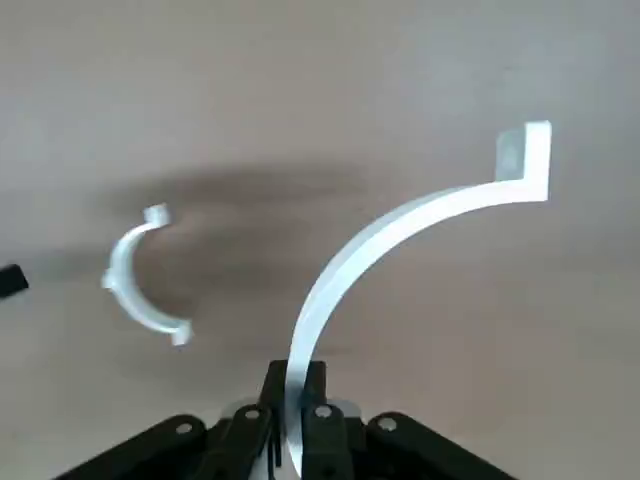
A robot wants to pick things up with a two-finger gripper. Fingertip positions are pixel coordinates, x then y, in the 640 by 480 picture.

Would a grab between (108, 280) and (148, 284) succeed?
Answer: Yes

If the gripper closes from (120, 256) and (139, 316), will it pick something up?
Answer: No

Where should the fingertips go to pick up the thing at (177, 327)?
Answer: [[98, 278], [155, 277]]

